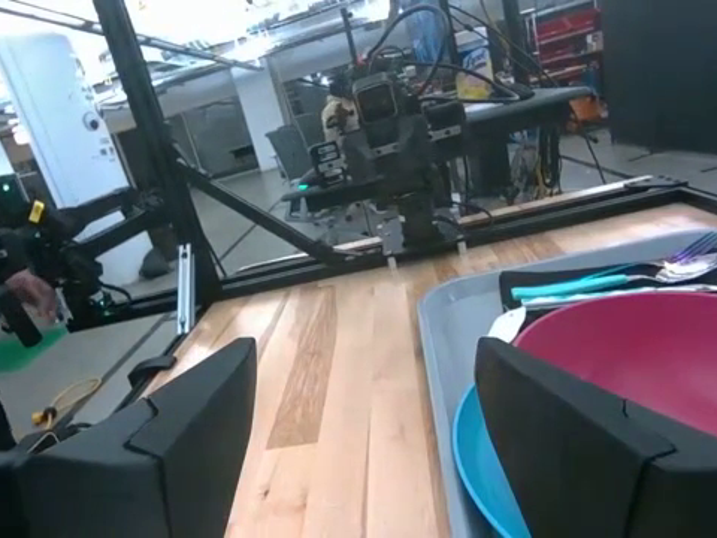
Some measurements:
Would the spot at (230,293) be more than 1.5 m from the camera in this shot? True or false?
false
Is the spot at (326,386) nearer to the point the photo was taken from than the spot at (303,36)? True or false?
true
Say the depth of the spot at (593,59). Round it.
4.3 m
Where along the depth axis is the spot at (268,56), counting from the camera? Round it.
4.3 m
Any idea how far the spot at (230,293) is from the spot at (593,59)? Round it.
4.5 m
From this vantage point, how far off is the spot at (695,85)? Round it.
3.6 m
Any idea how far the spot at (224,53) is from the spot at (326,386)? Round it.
4.4 m
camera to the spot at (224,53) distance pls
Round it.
4.2 m
